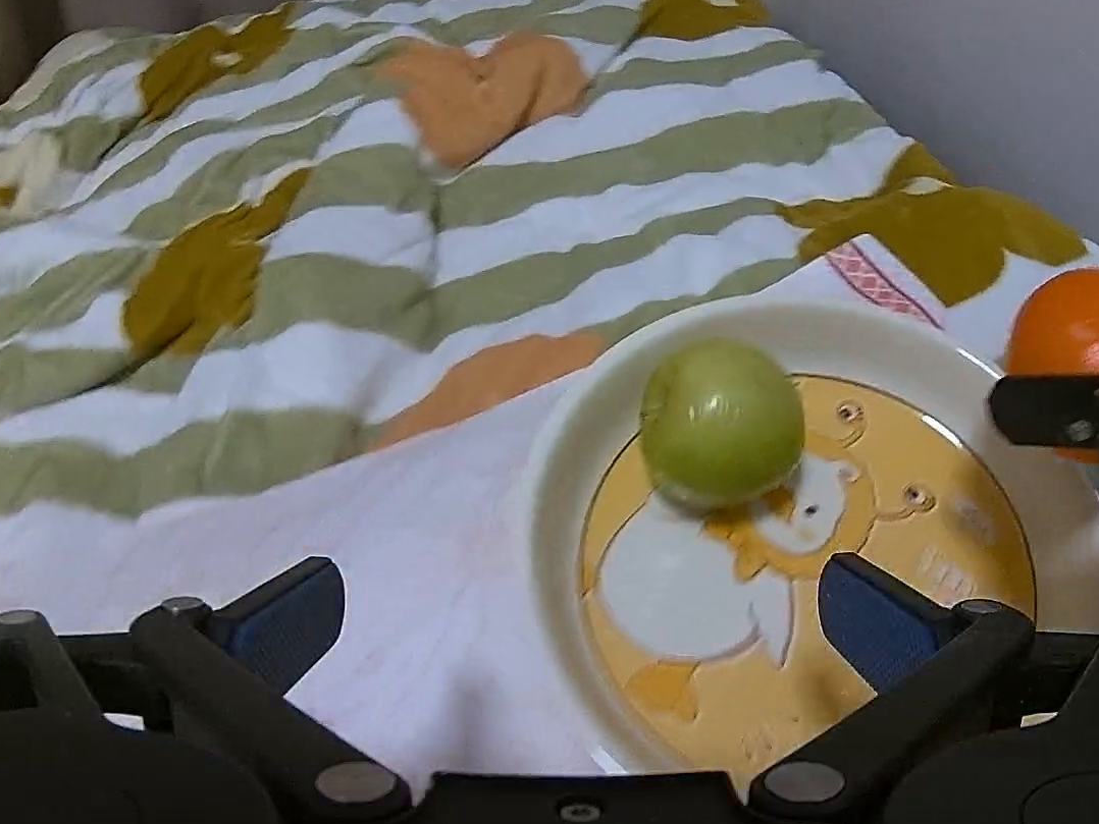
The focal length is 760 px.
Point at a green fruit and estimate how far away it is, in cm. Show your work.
Location: (723, 422)
Edge pixels: (704, 339), (738, 510)
Size in the image = sqrt((738 - 704)^2 + (510 - 339)^2) = 174 px
Physical size ≈ 5.7 cm
Depth = focal length * physical size / size in the image = 760 * 5.7 / 174 = 24.9 cm
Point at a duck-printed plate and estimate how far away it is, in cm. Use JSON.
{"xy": [569, 454], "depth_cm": 24.7}
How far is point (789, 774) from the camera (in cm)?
6.2
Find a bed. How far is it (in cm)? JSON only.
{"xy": [398, 548], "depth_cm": 25.7}
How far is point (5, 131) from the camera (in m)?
0.769
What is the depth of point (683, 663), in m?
0.225
